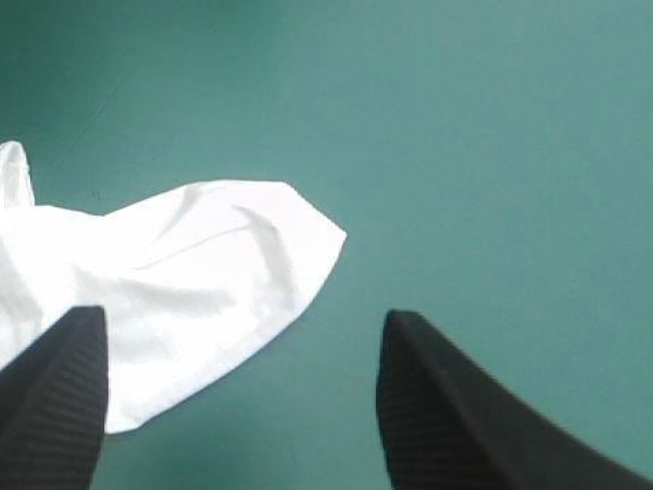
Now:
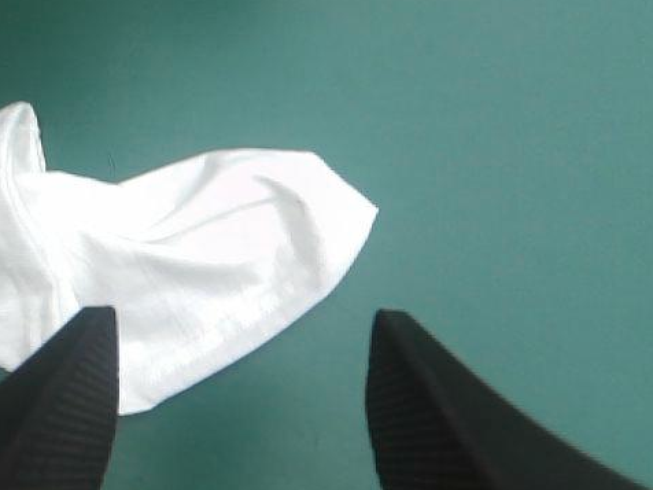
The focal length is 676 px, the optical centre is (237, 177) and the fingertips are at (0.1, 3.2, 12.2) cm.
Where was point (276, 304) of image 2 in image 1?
[253, 325]
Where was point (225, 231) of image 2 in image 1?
[205, 257]
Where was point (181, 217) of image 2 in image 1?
[163, 245]
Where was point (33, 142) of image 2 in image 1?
[23, 178]
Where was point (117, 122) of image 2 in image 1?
[101, 158]
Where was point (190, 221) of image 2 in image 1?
[171, 249]
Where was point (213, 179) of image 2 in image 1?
[192, 208]
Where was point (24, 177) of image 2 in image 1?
[14, 211]
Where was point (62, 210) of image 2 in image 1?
[51, 241]
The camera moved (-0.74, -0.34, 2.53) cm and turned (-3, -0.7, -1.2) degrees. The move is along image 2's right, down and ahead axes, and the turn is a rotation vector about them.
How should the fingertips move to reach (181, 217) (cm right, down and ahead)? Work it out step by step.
In image 1: (163, 245)
Lens distortion: small
Without the rotation = (163, 245) rotated by (3, 0.7, 1.2) degrees = (171, 208)
Parallax in x = 171 - 181 = -10 px
Pixels from centre = 171 - 237 = -66 px
Depth = (focal length · move right - pixels from centre · move ahead) / parallax = (676 · (-0.74) - (-66) · 2.53) / (-10) = (-500.24 - (-166.98)) / (-10) = -333.26 / (-10) = 33.3 cm
Right of the camera = (x - centre x) · depth / focal length = (181 - 237) · 33.3 / 676 = -2.8 cm
Down from the camera = (y - centre y) · depth / focal length = (217 - 177) · 33.3 / 676 = 2.0 cm
From the fingertips = (right, down, depth) - fingertips = (-2.8, 2.0, 33.3) - (0.1, 3.2, 12.2) = (-2.9, -1.2, 21.1) cm
Between the fingers? no
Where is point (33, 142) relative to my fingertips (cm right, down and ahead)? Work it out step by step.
In image 1: (23, 178)
Lens distortion: small
Without the rotation = (23, 178) rotated by (3, 0.7, 1.2) degrees = (32, 138)
Parallax in y = 138 - 142 = -4 px, too small to triangulate
Depth by eye ≈ 33.8 cm
Right of the camera = (x - centre x) · depth / focal length = (33 - 237) · 33.8 / 676 = -10.2 cm
Down from the camera = (y - centre y) · depth / focal length = (142 - 177) · 33.8 / 676 = -1.8 cm
From the fingertips = (right, down, depth) - fingertips = (-10.2, -1.8, 33.8) - (0.1, 3.2, 12.2) = (-10.3, -5.0, 21.6) cm
Between the fingers? no
